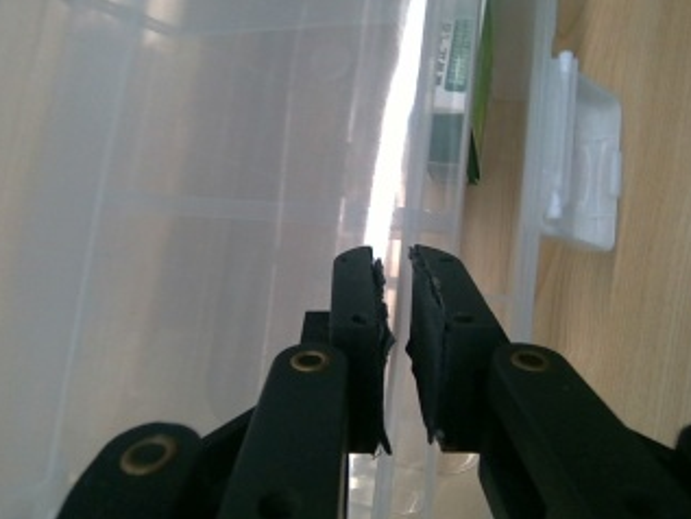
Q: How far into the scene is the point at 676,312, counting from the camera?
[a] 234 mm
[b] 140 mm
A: a
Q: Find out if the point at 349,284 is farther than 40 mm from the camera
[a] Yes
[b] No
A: a
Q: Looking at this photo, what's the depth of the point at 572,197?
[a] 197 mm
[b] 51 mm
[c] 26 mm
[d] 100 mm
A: a
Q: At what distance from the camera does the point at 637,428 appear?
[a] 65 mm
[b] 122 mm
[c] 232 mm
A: c
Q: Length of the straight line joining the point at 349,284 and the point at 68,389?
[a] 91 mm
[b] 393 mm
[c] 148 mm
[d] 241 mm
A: d
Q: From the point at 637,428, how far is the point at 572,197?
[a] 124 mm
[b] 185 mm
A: a
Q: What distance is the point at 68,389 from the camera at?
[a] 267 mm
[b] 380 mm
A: a
